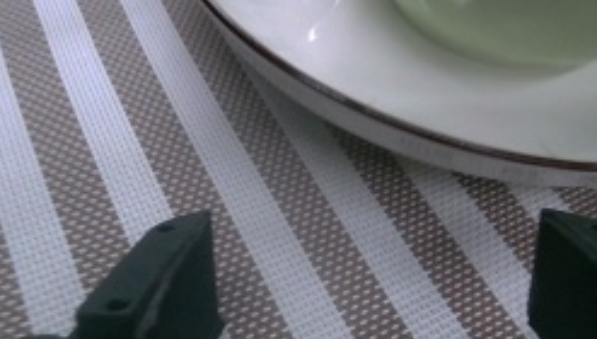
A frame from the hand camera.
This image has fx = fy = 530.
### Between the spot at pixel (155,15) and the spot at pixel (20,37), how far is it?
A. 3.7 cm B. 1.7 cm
A.

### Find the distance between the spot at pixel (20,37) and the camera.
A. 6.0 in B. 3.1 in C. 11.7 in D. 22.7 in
A.

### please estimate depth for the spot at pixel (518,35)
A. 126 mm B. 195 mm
A.

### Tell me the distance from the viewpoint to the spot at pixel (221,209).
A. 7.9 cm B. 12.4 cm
B.

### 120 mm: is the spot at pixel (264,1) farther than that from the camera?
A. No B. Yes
B.

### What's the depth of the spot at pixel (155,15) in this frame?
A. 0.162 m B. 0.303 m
A.

